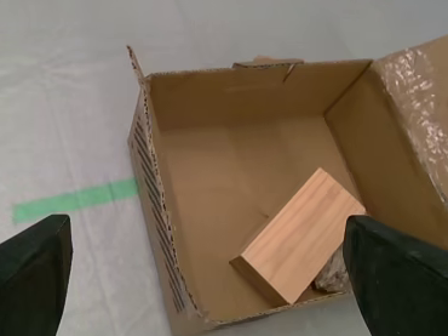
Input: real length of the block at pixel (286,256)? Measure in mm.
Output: Roughly 125 millimetres
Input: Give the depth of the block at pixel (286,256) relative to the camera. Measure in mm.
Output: Roughly 416 millimetres
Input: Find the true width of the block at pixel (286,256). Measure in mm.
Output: Roughly 60 millimetres
